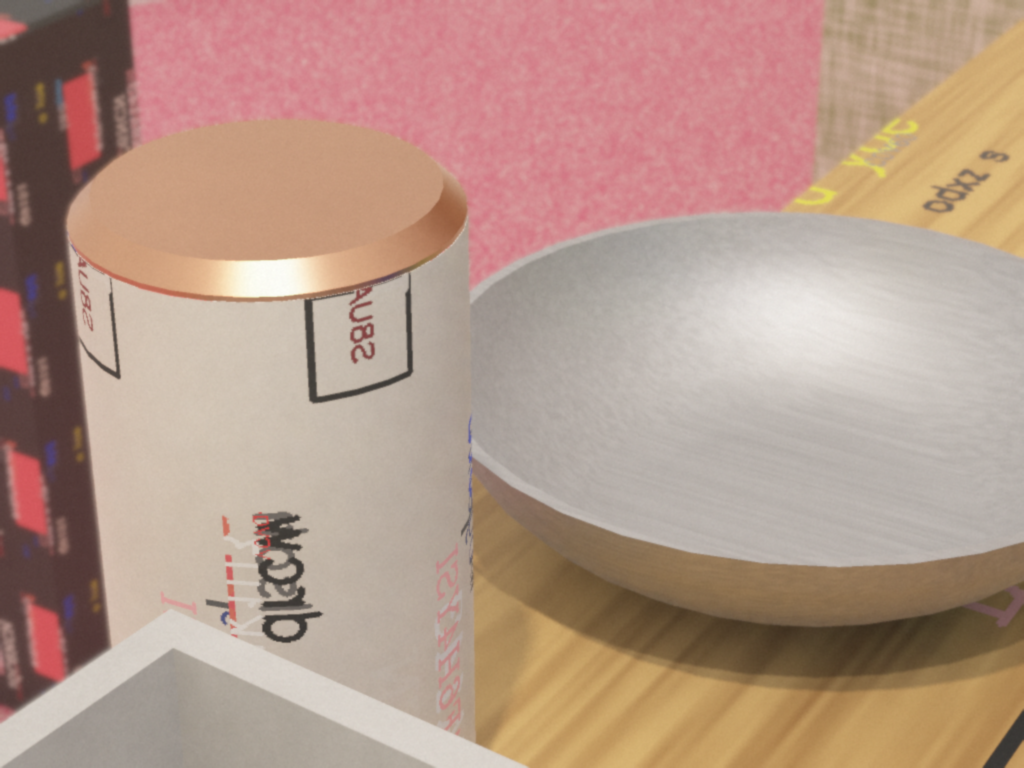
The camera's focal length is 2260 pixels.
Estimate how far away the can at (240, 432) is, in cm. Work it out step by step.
Physical size ≈ 6.4 cm
Endpoints: (89, 434), (470, 429)
Size in pixels = √((470 − 89)² + (434 − 429)²) = 381 px
Depth = focal length × physical size ÷ size in pixels = 2260 × 6.4 ÷ 381 = 38.0 cm
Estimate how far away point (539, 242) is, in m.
2.612
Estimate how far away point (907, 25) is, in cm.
212.3
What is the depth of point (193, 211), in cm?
36.3
